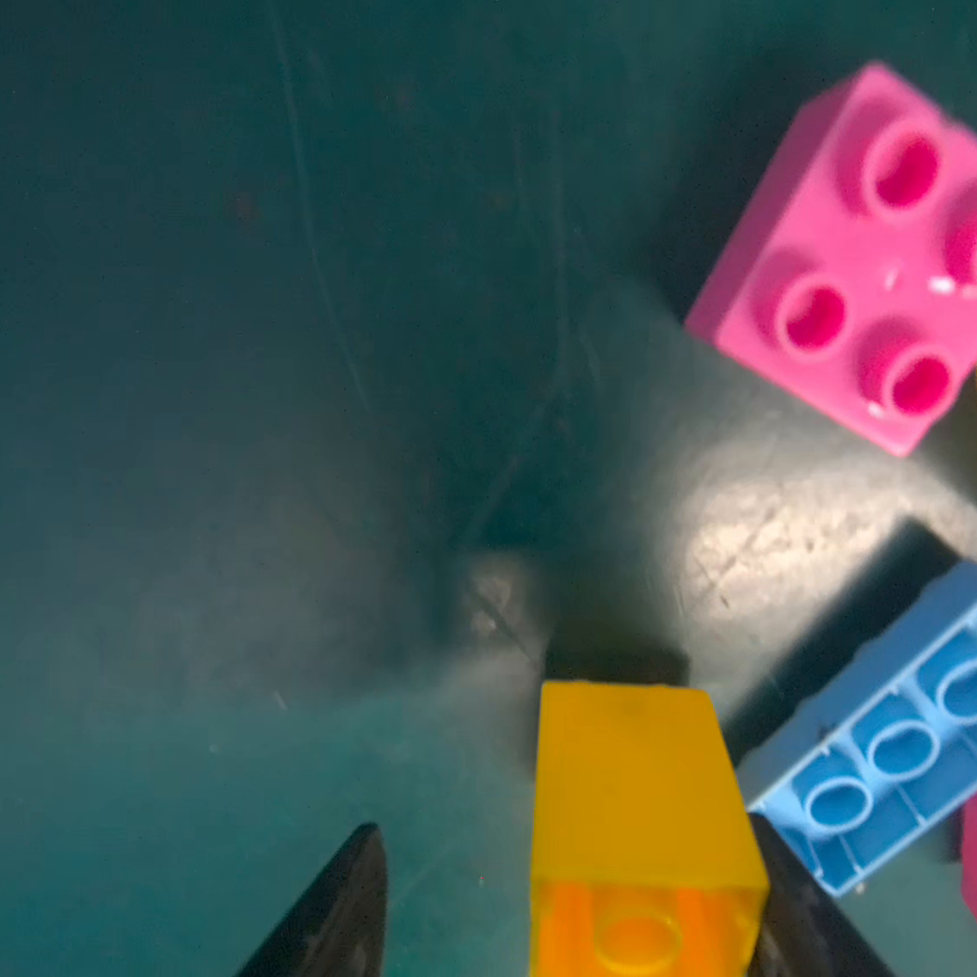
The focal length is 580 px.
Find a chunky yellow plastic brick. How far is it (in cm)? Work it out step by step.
Pixel: (638, 803)
Endpoints: (533, 828), (751, 831)
Size in pixels = √((751 - 533)² + (831 - 828)²) = 218 px
True size ≈ 3.1 cm
Distance = focal length × true size / size in pixels = 580 × 3.1 / 218 = 8.2 cm
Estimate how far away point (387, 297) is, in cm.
8.9
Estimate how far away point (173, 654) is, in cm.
11.3
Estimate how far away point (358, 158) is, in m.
0.08
